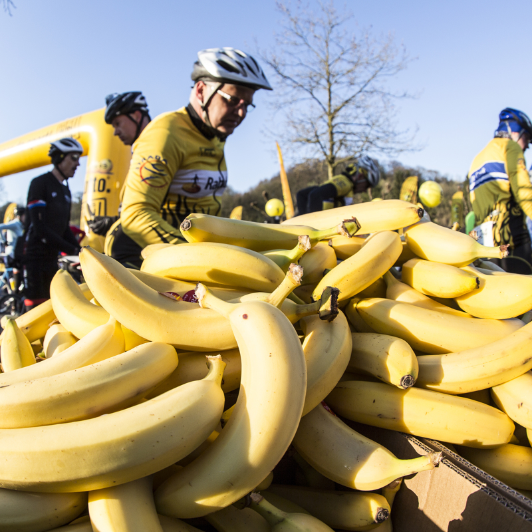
Input: Could you figure out which of the white cycling helmet @ x=229, y=68 and the black cycling helmet @ x=124, y=104 is farther away?
Output: That's the black cycling helmet.
Input: Which is further off, the point at x=491, y=440 or the man in yellow jersey @ x=188, y=149?
Output: The man in yellow jersey @ x=188, y=149.
Input: Give me the range from the camera to the point at x=526, y=386.
Output: Roughly 116.7 centimetres.
Input: Estimate the real-world distance between the man in yellow jersey @ x=188, y=149 and the point at x=491, y=440.
Output: 140.3 centimetres or so.
Input: the depth at the point at x=513, y=396?
Output: Roughly 116.9 centimetres from the viewpoint.
Input: Checking: how far is the white cycling helmet @ x=229, y=68 from the black cycling helmet @ x=124, y=104?
Output: About 122.2 centimetres apart.
